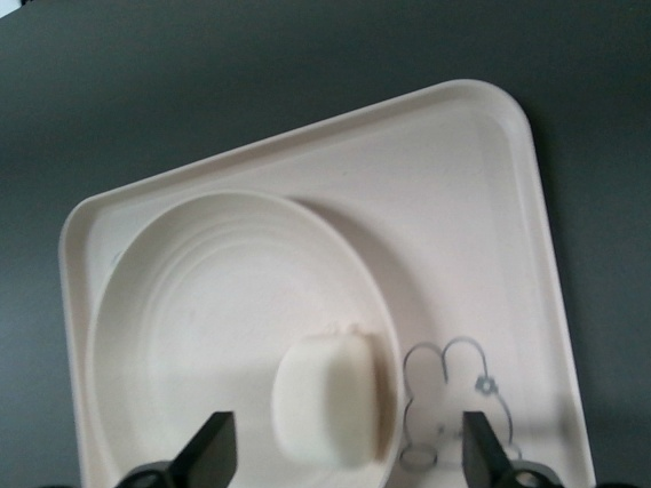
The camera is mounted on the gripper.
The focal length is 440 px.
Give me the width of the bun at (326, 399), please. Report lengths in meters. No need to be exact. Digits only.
0.06
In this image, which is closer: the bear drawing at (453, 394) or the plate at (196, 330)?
bear drawing
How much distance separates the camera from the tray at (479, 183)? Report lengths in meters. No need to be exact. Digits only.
0.21
